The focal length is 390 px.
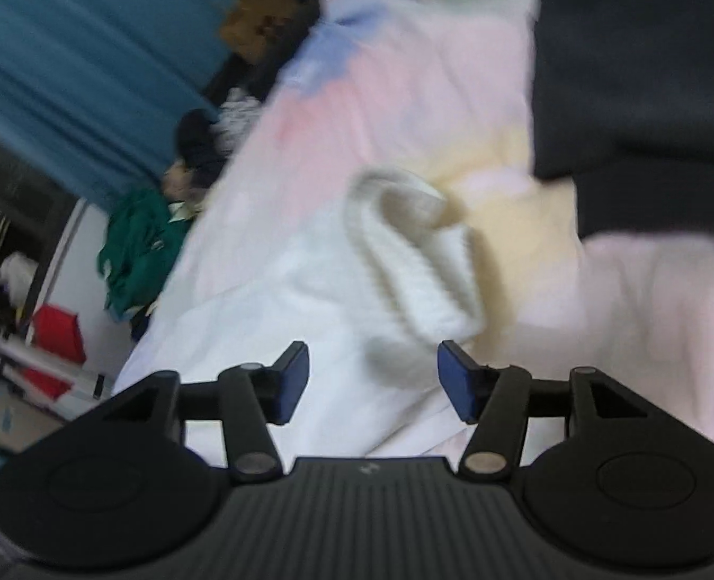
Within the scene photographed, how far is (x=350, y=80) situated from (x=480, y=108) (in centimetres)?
24.4

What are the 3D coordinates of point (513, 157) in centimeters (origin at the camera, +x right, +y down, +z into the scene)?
(12.1, -10.1, 27.4)

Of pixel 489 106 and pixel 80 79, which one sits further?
pixel 80 79

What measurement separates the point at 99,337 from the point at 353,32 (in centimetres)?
171.6

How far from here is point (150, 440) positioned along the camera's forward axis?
0.060 meters

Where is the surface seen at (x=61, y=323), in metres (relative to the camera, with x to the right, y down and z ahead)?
(-1.119, 0.149, 1.178)

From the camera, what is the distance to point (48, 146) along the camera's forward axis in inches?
44.70

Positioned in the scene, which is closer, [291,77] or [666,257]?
[666,257]

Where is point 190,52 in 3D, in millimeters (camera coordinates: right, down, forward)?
(-738, -1013, 1374)

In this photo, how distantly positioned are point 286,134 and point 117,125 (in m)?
1.278

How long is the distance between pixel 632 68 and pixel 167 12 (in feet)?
5.895

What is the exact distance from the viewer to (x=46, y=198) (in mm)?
1383

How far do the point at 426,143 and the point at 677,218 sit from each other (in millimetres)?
239

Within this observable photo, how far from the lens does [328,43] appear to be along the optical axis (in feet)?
1.914

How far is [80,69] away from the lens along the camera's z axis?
1.123 m

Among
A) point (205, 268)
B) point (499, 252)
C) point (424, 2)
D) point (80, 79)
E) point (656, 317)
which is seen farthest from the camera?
point (80, 79)

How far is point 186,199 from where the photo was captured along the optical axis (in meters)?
1.332

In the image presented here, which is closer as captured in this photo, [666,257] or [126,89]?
[666,257]

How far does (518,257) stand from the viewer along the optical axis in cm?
25.1

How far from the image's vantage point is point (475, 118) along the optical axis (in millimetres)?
312

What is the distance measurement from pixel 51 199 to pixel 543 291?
1.985 meters

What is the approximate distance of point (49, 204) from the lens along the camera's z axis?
1399mm

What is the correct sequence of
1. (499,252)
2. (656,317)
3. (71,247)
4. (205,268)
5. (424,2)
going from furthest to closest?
(71,247), (205,268), (424,2), (499,252), (656,317)
